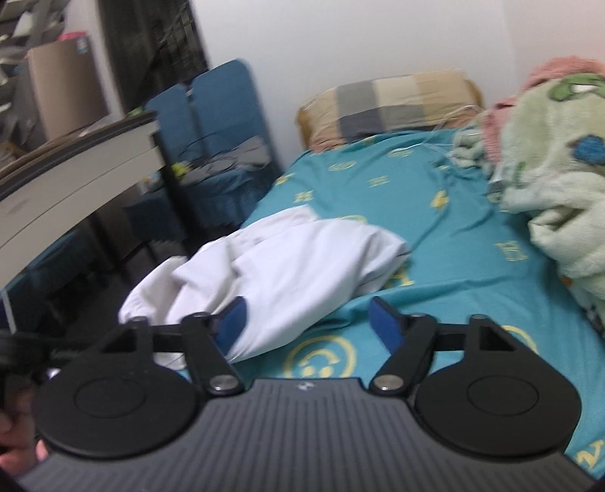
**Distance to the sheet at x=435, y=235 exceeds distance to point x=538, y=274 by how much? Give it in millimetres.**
approx. 120 mm

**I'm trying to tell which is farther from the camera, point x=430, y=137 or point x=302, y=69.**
point x=302, y=69

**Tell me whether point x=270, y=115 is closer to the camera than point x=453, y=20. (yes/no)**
no

